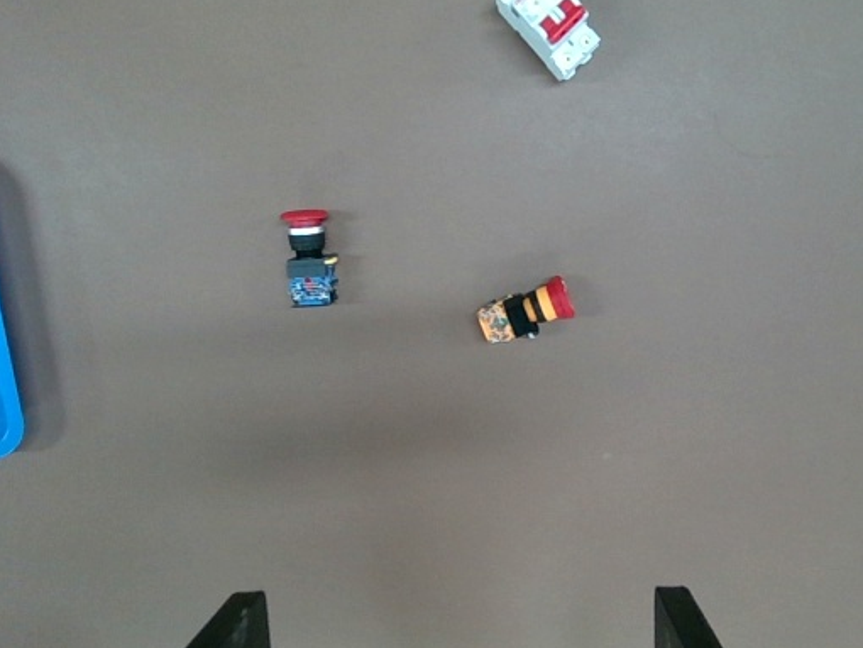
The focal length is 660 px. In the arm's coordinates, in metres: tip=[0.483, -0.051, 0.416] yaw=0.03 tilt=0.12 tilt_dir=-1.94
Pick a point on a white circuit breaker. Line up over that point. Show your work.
White circuit breaker: at (540, 7)
Going straight down, the gripper lands at: (509, 326)
Gap right in the picture ≈ 0.027 m
Gap up in the picture ≈ 0.232 m
Picture right, in the arm's axes = (cos(yaw), sin(yaw)) = (cos(0.03), sin(0.03)) = (1.000, 0.030)
Picture up, in the arm's axes = (-sin(yaw), cos(yaw)) = (-0.030, 1.000)
Move = gap right × picture right + gap up × picture up = 0.027 × (1.000, 0.030) + 0.232 × (-0.030, 1.000) = (0.020, 0.233) m
Target = tip + move = (0.483, -0.051) + (0.020, 0.233) = (0.503, 0.182) m
Length of the move = √(0.020² + 0.233²) = 0.234 m
Lined up before the move (within 0.02 m)? 0.234 ≥ 0.02, so no
